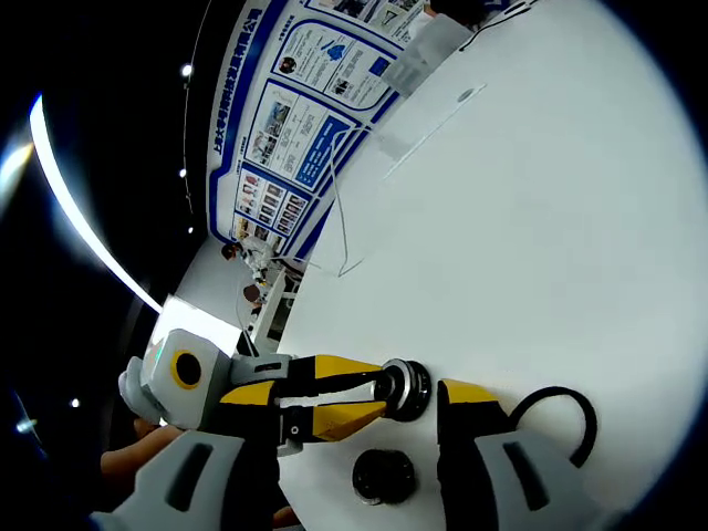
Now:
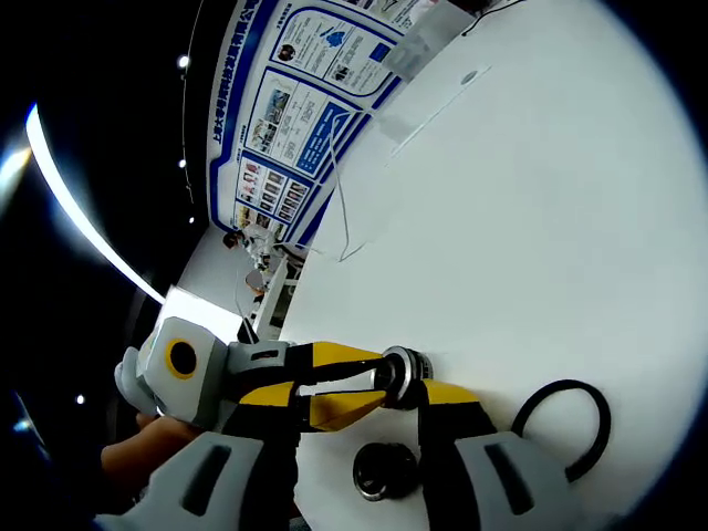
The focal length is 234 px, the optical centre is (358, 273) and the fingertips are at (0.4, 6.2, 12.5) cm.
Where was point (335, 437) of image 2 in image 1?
[337, 447]
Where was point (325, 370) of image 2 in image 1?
[327, 381]
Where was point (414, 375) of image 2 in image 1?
[412, 387]
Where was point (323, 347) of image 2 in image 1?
[325, 360]
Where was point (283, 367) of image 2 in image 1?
[286, 379]
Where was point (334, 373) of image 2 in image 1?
[336, 385]
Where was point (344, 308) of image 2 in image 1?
[343, 321]
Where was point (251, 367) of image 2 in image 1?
[254, 379]
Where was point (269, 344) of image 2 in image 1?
[272, 357]
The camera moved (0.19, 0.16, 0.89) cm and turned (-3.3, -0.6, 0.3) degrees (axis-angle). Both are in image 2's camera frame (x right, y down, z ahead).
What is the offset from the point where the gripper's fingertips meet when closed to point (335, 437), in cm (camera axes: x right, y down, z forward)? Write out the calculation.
Same point in image 1: (337, 447)
Lens distortion: too large to triangulate
Depth by eye: about 18.3 cm
Right of the camera: about -2.2 cm
Down from the camera: about 15.7 cm
From the fingertips = (right, down, depth) - fingertips = (-2.2, 15.7, 18.3) - (0.4, 6.2, 12.5) = (-2.6, 9.5, 5.8) cm
Is that point where the fingertips would close? no
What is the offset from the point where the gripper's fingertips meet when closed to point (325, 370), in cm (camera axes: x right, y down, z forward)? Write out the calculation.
Same point in image 1: (327, 381)
Lens distortion: small
Without the rotation = (327, 381) rotated by (3.3, 0.6, -0.3) degrees = (331, 365)
Shift in x = 331 - 325 = 6 px, too small to triangulate
Depth by eye: about 14.4 cm
Right of the camera: about -2.2 cm
Down from the camera: about 6.4 cm
From the fingertips = (right, down, depth) - fingertips = (-2.2, 6.4, 14.4) - (0.4, 6.2, 12.5) = (-2.6, 0.2, 1.9) cm
Is that point where the fingertips would close? no
